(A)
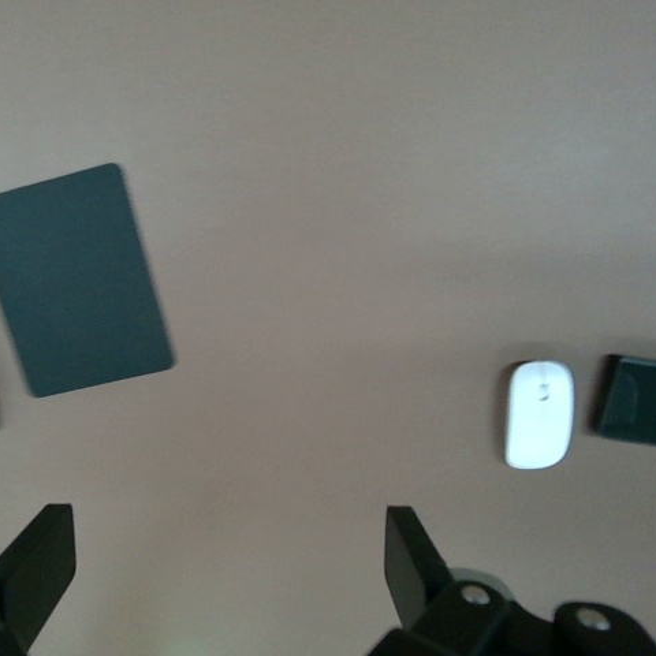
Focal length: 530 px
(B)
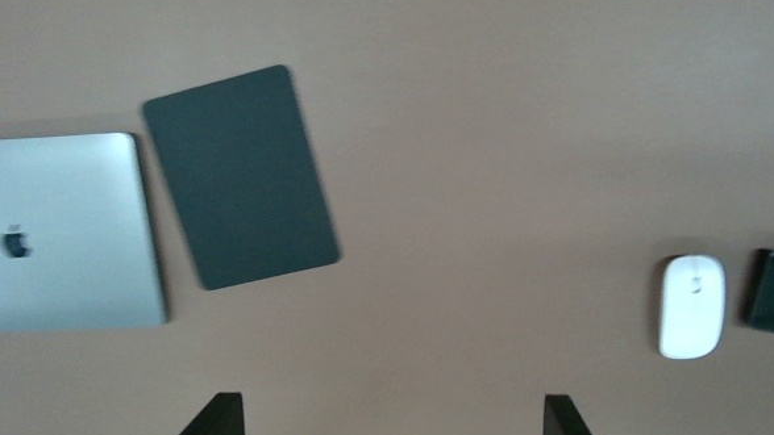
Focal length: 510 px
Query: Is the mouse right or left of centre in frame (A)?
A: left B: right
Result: B
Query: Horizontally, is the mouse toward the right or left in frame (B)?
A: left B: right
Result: B
